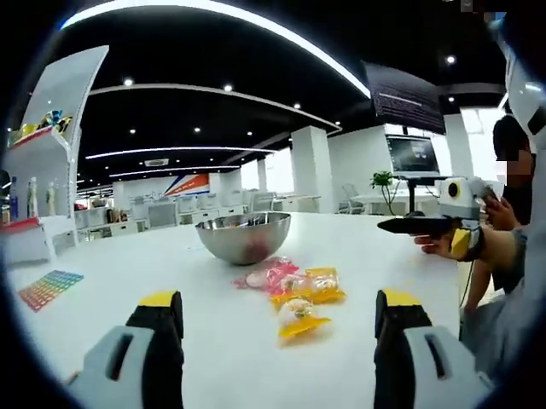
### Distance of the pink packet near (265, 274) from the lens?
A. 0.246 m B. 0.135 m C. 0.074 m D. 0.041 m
A

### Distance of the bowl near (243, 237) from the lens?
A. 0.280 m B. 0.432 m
A

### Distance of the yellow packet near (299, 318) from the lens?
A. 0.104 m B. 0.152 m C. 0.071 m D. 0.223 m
B

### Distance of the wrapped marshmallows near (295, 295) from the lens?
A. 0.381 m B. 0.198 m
B

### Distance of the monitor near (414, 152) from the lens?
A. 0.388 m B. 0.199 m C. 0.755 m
C

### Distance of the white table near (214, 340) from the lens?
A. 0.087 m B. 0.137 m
B

